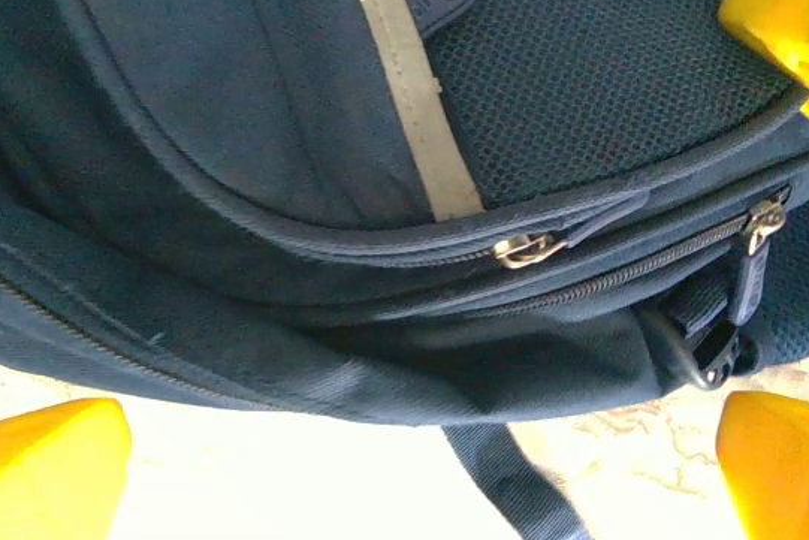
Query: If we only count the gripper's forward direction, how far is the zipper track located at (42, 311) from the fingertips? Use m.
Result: Approx. 0.030m.
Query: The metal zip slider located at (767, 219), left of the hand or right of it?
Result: Right.
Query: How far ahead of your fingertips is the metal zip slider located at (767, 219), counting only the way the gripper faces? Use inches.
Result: Approx. 2.9in.
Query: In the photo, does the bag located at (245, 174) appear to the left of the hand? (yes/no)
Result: Yes.
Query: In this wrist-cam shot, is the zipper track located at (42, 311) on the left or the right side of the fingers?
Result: Left.
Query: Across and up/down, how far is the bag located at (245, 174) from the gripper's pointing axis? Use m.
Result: 0.037m left / 0.024m up.
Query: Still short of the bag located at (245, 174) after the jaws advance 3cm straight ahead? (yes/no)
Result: Yes.
